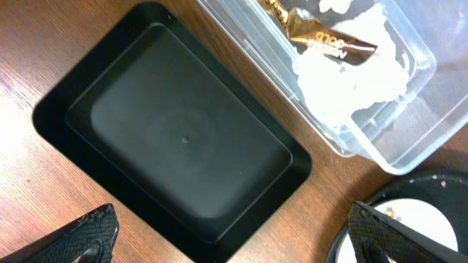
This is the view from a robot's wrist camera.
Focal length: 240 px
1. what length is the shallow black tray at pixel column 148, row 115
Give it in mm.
275
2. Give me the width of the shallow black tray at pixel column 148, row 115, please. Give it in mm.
193
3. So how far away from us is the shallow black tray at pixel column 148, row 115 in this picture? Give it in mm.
292
